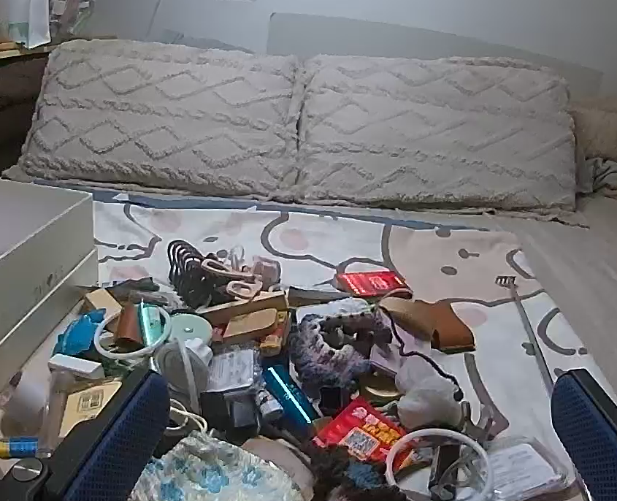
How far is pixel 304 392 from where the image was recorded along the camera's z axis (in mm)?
379

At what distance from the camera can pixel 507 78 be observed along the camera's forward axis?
0.966 meters

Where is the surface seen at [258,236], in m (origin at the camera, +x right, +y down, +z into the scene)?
(-0.077, -0.022, 0.689)

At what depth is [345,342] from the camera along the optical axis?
0.408 meters

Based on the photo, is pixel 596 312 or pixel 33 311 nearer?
pixel 33 311

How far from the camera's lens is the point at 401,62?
1.004 m

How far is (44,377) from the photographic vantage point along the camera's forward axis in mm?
382

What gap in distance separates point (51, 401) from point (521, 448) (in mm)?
401

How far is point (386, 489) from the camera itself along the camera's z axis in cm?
24.1

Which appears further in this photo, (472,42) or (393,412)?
(472,42)

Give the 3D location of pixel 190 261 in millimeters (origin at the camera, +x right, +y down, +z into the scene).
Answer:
(-141, 14, 528)

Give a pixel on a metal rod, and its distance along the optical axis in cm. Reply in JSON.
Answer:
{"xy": [536, 346], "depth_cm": 46.5}

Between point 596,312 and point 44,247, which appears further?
point 596,312

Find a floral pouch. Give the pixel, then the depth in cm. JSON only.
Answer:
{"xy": [220, 500], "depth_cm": 25.3}

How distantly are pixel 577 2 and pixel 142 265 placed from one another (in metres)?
1.538

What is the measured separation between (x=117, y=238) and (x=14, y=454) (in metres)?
0.427

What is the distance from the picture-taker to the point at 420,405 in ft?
1.104

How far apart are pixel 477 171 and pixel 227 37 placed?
93.4 cm

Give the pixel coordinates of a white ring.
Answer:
(435, 467)

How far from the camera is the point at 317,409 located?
36.6 cm
